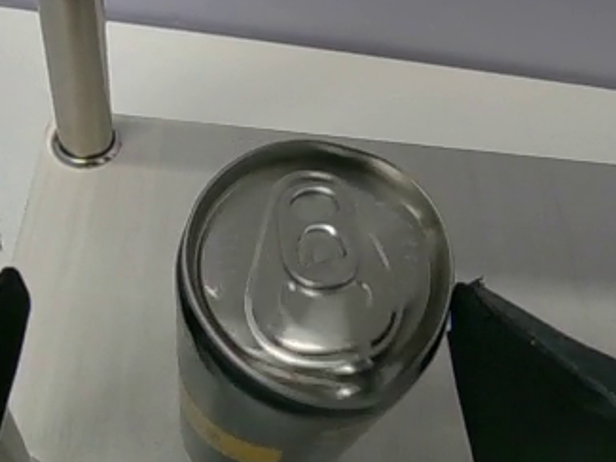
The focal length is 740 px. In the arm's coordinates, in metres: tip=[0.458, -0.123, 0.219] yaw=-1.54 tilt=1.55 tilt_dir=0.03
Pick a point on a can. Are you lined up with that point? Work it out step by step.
Can: pixel (315, 258)
Where the gripper would land if lowered straight down: (235, 295)
Gap right in the picture: about 0.014 m
Gap up in the picture: about 0.002 m
Picture right, in the arm's axes = (cos(yaw), sin(yaw)) = (cos(-1.54), sin(-1.54)) = (0.031, -1.000)
Picture up, in the arm's axes = (-sin(yaw), cos(yaw)) = (1.000, 0.031)
Move = gap right * picture right + gap up * picture up = 0.014 * (0.031, -1.000) + 0.002 * (1.000, 0.031) = (0.002, -0.014) m
Target = tip + move = (0.458, -0.123) + (0.002, -0.014) = (0.460, -0.137) m
Length of the move = sqrt(0.002^2 + (-0.014)^2) = 0.014 m
Lined up (within 0.02 m)? 0.014 < 0.02, so yes
